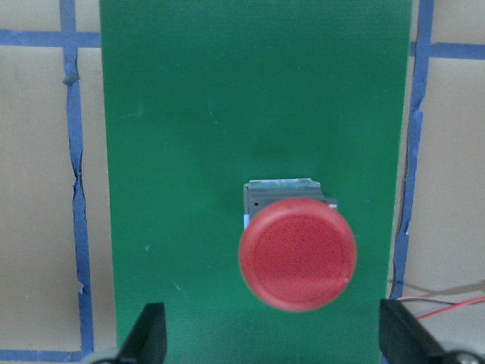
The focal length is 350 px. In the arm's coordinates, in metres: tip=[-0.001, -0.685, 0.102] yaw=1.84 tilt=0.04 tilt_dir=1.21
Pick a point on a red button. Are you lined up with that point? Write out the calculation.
Red button: pixel (298, 255)
Going straight down, the gripper lands at: (263, 279)
Offset right in the picture ~ 0.010 m
Offset up in the picture ~ 0.032 m
Picture right, in the arm's axes = (cos(yaw), sin(yaw)) = (cos(1.84), sin(1.84)) = (-0.266, 0.964)
Picture up, in the arm's axes = (-sin(yaw), cos(yaw)) = (-0.964, -0.266)
Move = offset right * picture right + offset up * picture up = 0.010 * (-0.266, 0.964) + 0.032 * (-0.964, -0.266) = (-0.034, 0.001) m
Goal = tip + move = (-0.001, -0.685) + (-0.034, 0.001) = (-0.035, -0.684) m
Distance to move = sqrt((-0.034)**2 + 0.001**2) = 0.034 m
Lined up (within 0.02 m)? 0.034 >= 0.02, so no
